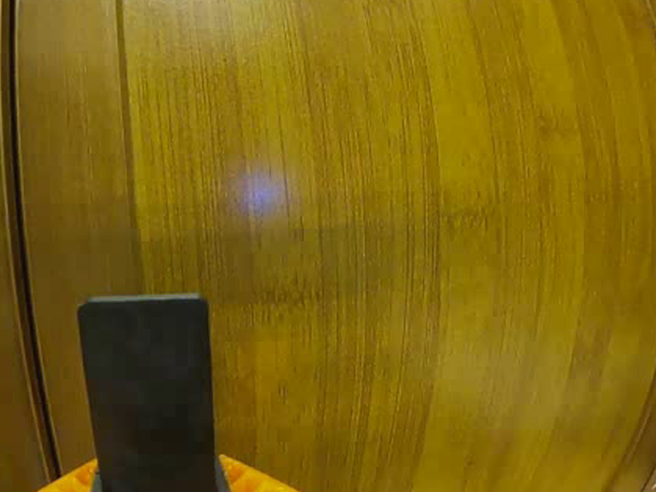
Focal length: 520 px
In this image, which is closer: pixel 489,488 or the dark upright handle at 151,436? the dark upright handle at 151,436
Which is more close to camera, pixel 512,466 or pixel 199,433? pixel 199,433
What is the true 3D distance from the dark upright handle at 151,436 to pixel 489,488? approximately 17.8cm
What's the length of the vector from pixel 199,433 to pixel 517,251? approximately 13.9cm
